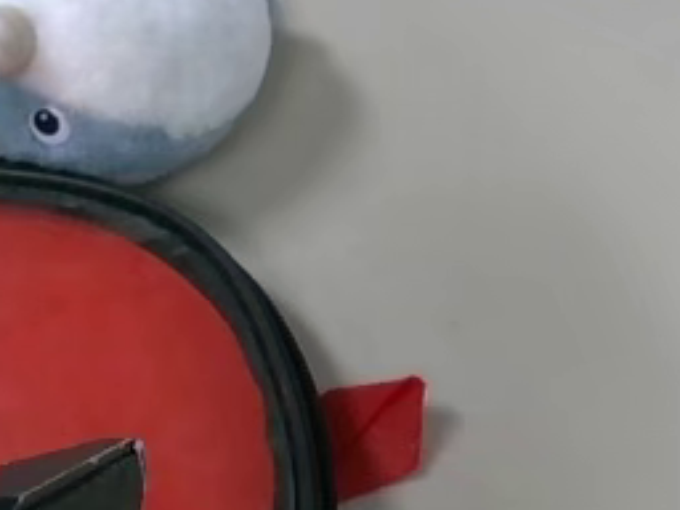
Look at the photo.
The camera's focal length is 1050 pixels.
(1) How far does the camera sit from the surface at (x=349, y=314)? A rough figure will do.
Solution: 25 centimeters
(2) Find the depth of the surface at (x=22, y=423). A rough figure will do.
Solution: 21 centimeters
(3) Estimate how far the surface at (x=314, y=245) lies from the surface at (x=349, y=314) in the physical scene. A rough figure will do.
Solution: 2 centimeters
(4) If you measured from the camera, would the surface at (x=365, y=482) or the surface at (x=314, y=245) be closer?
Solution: the surface at (x=365, y=482)
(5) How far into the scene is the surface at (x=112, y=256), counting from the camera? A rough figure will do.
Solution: 23 centimeters
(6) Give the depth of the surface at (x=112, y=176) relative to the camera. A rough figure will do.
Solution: 25 centimeters
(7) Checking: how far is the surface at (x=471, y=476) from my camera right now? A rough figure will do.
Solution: 22 centimeters
